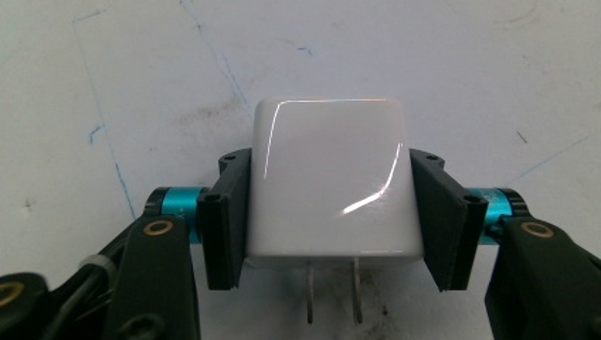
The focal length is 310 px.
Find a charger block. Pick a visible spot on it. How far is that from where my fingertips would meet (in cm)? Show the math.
Where the fingertips would meet: at (328, 175), depth ≈ 11.2 cm
Charger block: at (332, 208), depth ≈ 7.5 cm
Forward = object depth − fingertip depth = 7.5 − 11.2 = -3.7 cm
Right of the fingertips ≈ -0.2 cm
Down from the fingertips ≈ 0.8 cm
Total distance = √(forward² + right² + down²) = √((-3.7)² + (-0.2)² + 0.8²) = 3.8 cm
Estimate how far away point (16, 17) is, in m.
0.15
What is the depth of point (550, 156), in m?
0.12
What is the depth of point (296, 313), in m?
0.10
